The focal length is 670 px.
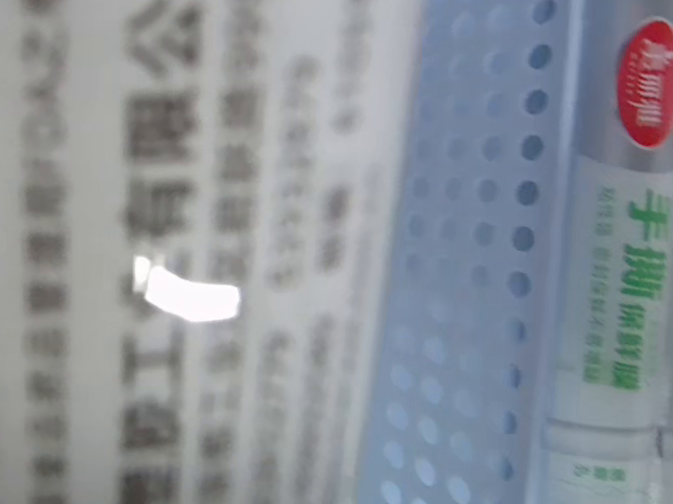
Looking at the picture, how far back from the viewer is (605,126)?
0.352 meters

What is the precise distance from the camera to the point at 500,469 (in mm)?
275

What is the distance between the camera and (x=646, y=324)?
1.188 feet

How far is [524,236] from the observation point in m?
0.273

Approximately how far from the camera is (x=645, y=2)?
35.4 cm

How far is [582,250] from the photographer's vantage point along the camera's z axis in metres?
0.357

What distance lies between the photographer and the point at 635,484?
1.198 ft

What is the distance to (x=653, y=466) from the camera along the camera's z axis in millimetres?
377
